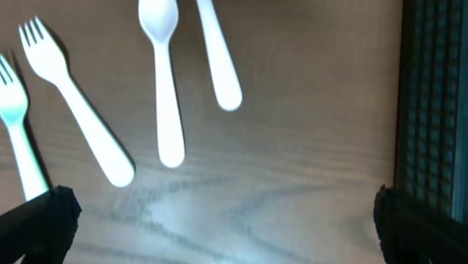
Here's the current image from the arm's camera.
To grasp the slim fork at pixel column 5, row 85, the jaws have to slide left.
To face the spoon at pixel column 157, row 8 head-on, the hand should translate 5 cm left and 2 cm up.
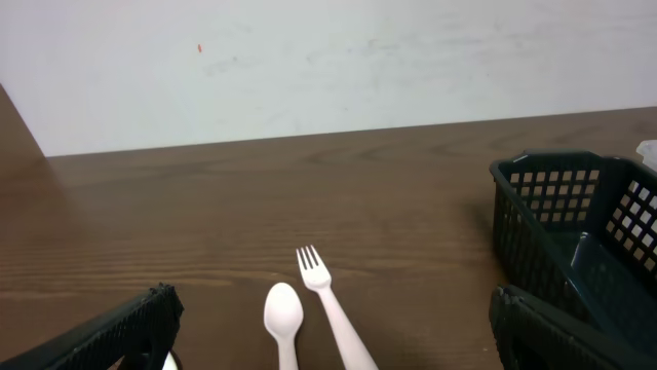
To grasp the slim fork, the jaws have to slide left.
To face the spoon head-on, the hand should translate 4 cm left and 15 cm down.
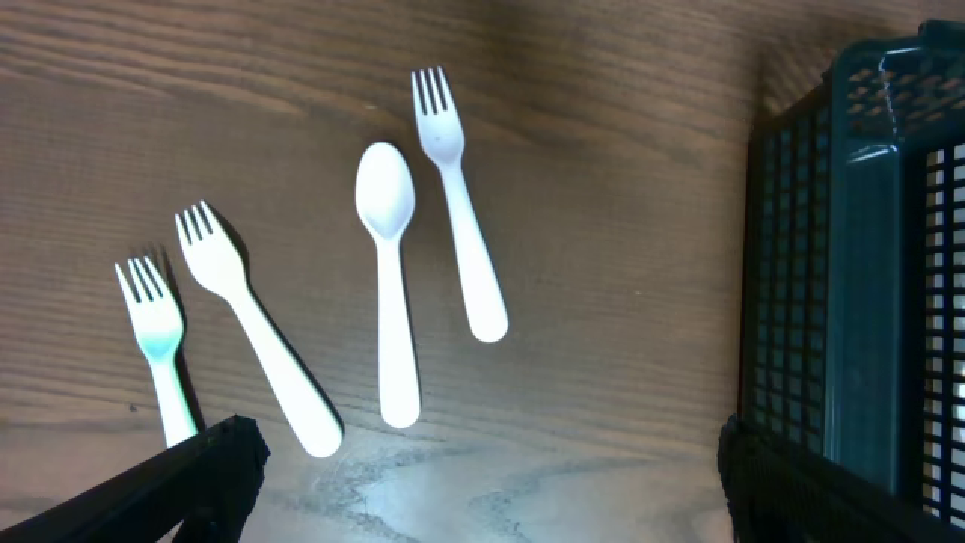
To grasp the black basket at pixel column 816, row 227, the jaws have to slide right.
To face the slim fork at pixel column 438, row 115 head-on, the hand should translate 3 cm left and 3 cm up.
